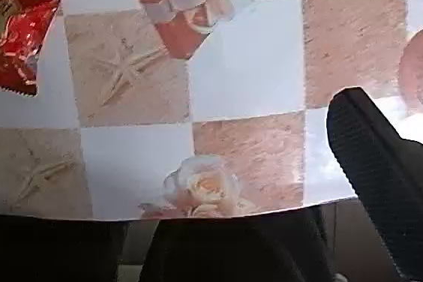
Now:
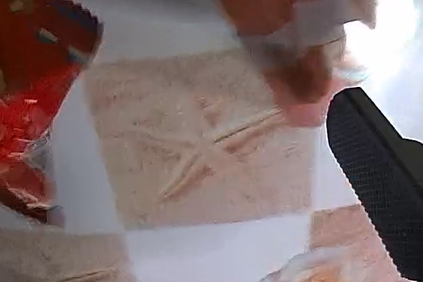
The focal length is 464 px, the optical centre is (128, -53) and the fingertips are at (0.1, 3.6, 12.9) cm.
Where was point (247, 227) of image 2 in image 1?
[153, 130]
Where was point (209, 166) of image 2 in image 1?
[129, 81]
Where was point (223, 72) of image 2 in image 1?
[134, 22]
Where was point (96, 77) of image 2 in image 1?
[70, 22]
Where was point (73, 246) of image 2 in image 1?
[48, 139]
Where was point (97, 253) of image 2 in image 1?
[63, 146]
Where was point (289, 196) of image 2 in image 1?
[176, 108]
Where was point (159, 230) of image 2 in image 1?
[100, 128]
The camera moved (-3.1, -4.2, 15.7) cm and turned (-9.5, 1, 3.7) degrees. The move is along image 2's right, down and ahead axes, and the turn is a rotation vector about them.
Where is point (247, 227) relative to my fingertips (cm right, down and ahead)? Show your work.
In image 1: (153, 130)
Lens distortion: too large to triangulate
Depth by eye ≈ 16.2 cm
Right of the camera ≈ 5.0 cm
Down from the camera ≈ 11.6 cm
From the fingertips = (right, down, depth) - fingertips = (5.0, 11.6, 16.2) - (0.1, 3.6, 12.9) = (4.9, 8.0, 3.3) cm
Between the fingers? no
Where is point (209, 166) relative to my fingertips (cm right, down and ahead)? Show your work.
In image 1: (129, 81)
Lens distortion: too large to triangulate
Depth by eye ≈ 15.6 cm
Right of the camera ≈ 3.0 cm
Down from the camera ≈ 8.1 cm
From the fingertips = (right, down, depth) - fingertips = (3.0, 8.1, 15.6) - (0.1, 3.6, 12.9) = (2.9, 4.5, 2.7) cm
Between the fingers? no
